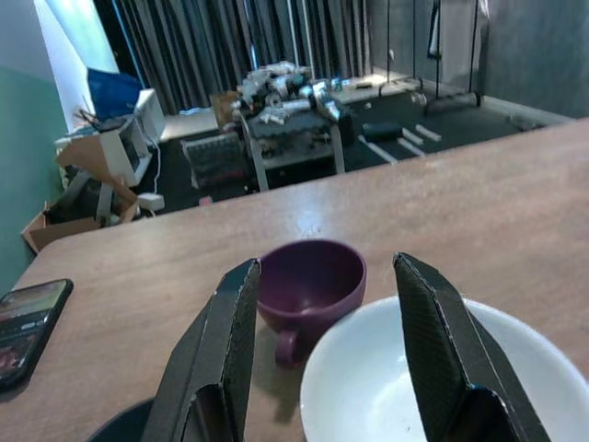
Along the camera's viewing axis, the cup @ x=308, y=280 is 13.4 inches out.
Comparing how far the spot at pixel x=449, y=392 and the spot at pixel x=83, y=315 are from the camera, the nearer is the spot at pixel x=449, y=392.
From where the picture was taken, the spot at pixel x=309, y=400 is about 8.8 inches away.
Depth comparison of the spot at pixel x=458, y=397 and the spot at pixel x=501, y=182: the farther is the spot at pixel x=501, y=182.
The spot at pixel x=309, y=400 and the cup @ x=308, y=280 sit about 5.1 inches from each other.
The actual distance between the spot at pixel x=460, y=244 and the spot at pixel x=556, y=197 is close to 6.4 inches.
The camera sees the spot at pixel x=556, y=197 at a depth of 18.2 inches.
